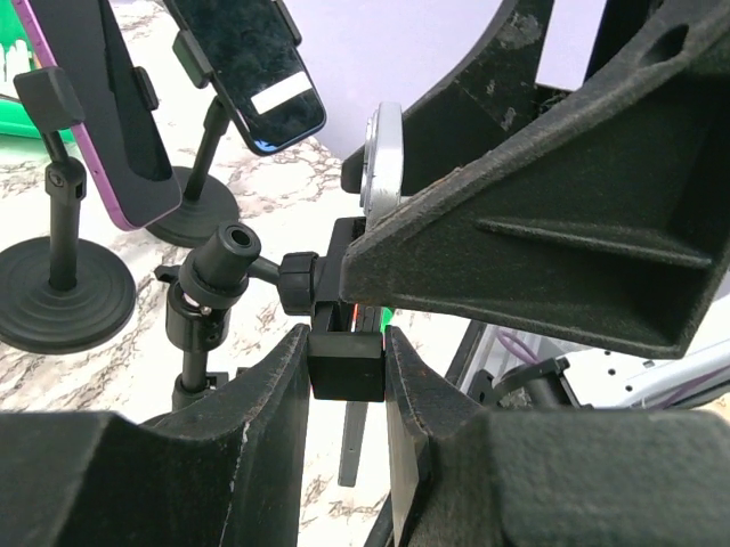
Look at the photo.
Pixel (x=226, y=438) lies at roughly 5.8cm from the camera.
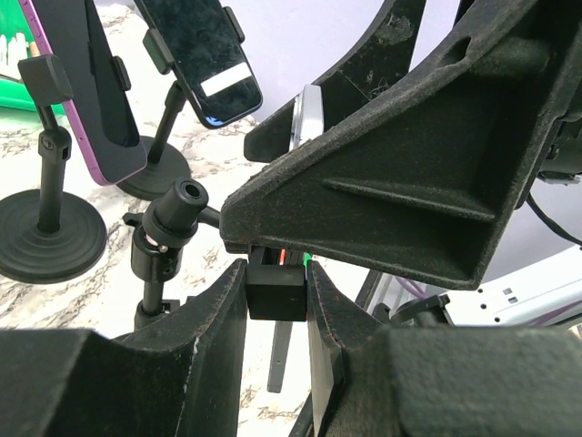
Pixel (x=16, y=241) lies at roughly 34.7cm from the camera.
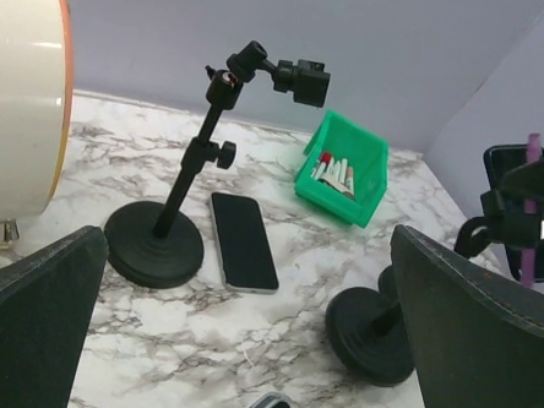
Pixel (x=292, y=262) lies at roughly 62.2cm from the camera.
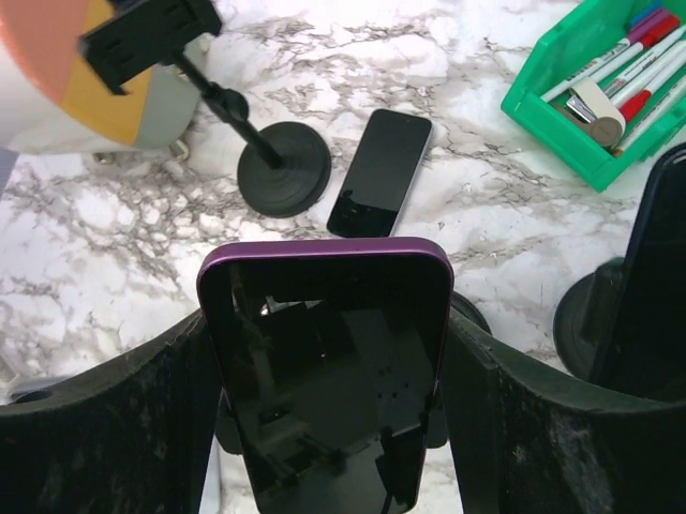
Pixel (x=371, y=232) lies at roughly 42.4cm from the camera.
